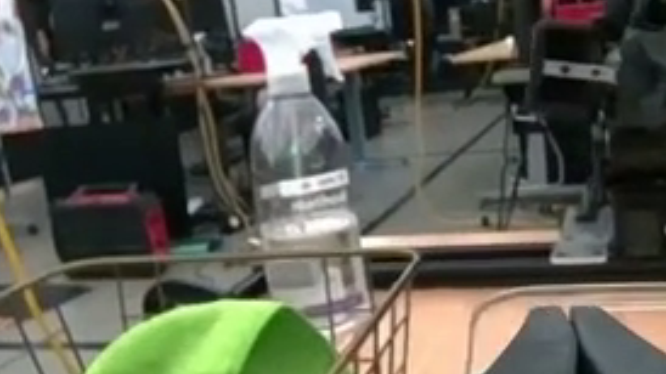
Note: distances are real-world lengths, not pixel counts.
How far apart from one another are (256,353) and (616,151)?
38.0 cm

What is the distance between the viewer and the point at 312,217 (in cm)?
64.2

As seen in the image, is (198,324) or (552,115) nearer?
(198,324)

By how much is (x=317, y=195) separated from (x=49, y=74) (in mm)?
4088

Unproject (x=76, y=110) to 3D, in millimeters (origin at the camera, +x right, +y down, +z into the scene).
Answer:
(-1315, -398, 4532)

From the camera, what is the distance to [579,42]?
0.522 m

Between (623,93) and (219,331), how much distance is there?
0.972ft

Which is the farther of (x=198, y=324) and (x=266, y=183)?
(x=266, y=183)

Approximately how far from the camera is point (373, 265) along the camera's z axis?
0.776 metres

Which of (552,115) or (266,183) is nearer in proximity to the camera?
(552,115)

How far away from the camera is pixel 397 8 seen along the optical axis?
5.467 metres

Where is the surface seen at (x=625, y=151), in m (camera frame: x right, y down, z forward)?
(0.245, -0.031, 0.631)

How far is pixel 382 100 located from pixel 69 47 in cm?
204.8

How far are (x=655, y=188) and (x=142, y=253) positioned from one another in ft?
11.602

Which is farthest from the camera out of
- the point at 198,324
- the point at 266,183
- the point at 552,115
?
the point at 266,183

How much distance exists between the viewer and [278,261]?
2.167 ft

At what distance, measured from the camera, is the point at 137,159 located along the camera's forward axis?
14.083ft

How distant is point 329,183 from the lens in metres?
0.645

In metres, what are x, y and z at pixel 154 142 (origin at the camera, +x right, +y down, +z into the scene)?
(-0.875, -0.224, 4.276)

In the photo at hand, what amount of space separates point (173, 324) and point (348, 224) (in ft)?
0.916

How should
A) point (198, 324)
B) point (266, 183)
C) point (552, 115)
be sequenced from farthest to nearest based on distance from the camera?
point (266, 183) → point (552, 115) → point (198, 324)

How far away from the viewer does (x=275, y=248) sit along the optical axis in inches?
25.81

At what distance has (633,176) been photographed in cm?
65.1
